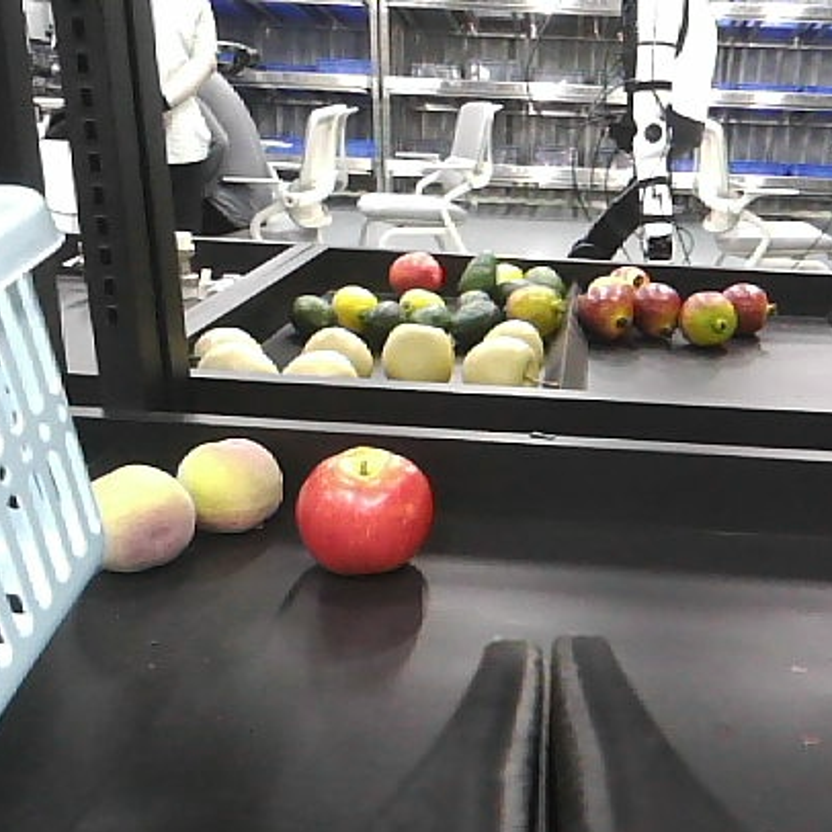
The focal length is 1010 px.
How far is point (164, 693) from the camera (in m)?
0.61
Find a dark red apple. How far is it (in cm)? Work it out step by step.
Pixel: (753, 306)
Opposite edges: (742, 281), (759, 331)
Size in the image = √((759 − 742)² + (331 − 281)²) = 53 px
Real size ≈ 7.6 cm
Distance from the camera = focal length × real size / size in the image = 1010 × 7.6 / 53 = 144.8 cm
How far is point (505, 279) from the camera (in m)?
1.53
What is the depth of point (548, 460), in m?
0.84
